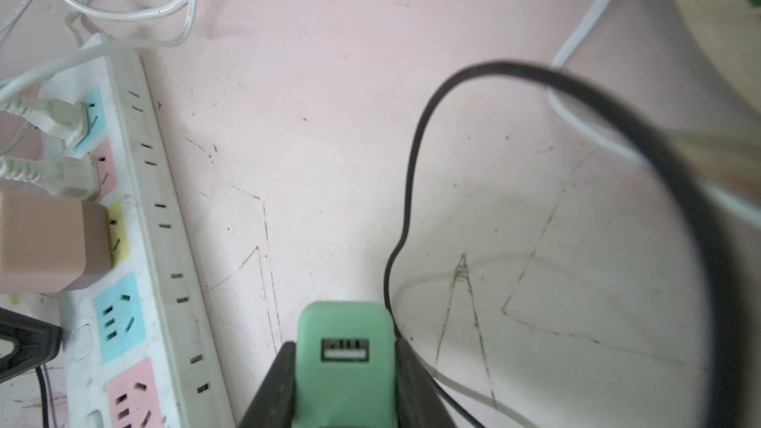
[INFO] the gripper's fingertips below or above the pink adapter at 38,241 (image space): below
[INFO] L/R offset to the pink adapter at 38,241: left: 14.2 cm
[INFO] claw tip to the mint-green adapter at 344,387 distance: 1.8 cm
